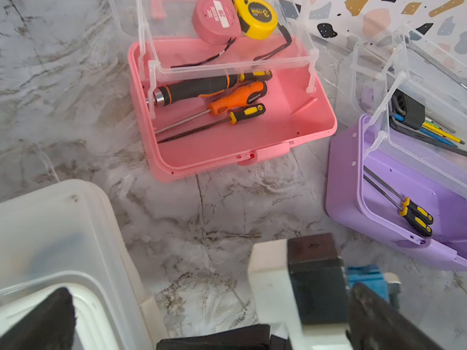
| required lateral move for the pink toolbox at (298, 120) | Right |
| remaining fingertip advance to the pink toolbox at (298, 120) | 35.8 centimeters |
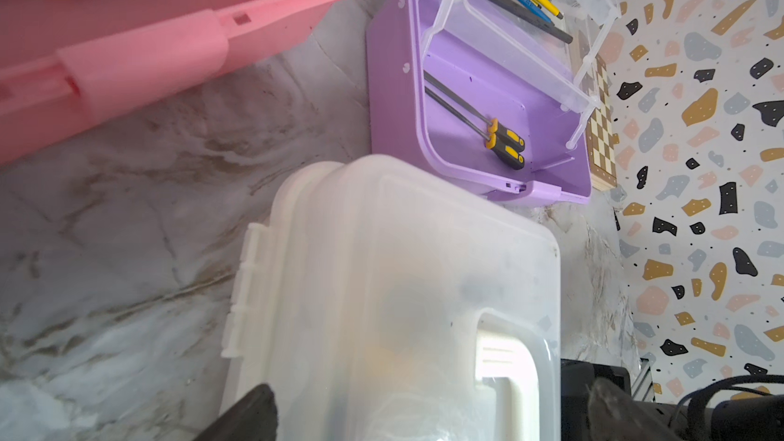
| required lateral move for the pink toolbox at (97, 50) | Left |
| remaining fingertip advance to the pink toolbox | 4.5 centimeters |
